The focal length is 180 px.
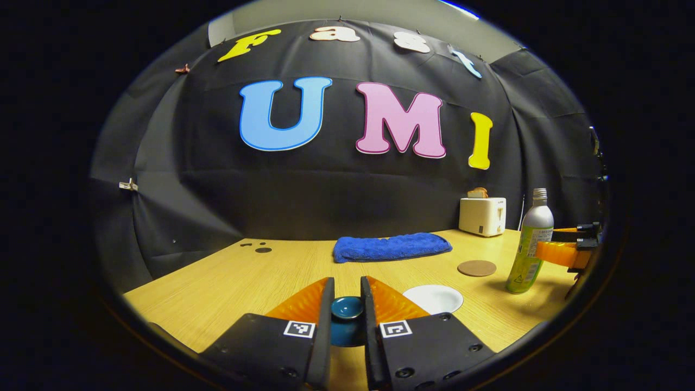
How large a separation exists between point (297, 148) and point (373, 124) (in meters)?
0.281

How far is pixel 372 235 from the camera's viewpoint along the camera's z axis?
0.657 metres

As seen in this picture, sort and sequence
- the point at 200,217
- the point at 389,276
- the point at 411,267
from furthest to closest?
the point at 200,217
the point at 411,267
the point at 389,276

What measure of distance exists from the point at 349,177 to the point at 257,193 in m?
0.333

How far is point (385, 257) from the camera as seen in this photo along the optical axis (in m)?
0.438

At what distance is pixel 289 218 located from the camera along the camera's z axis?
23.61 inches

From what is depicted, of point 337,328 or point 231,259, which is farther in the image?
point 231,259

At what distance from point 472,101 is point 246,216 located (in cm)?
119.0

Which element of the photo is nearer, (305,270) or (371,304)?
(371,304)

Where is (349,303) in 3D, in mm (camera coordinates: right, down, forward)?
(2, 77, 97)

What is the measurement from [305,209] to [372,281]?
1.662ft

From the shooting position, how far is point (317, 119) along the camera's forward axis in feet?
1.712

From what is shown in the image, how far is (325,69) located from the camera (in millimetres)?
487

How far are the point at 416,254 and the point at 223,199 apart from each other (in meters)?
0.683

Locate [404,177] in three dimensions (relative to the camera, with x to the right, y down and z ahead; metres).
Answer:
(0.219, -0.098, 0.622)

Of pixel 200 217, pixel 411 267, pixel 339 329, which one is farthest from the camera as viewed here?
pixel 200 217

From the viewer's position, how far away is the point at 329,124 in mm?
539

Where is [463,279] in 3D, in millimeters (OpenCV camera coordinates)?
(238, 182, 258)

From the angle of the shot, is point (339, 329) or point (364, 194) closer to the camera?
point (339, 329)

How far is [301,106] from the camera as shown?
500 millimetres

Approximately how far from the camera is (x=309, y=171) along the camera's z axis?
569 mm

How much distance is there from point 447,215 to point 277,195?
2.315ft

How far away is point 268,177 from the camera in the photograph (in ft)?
1.808
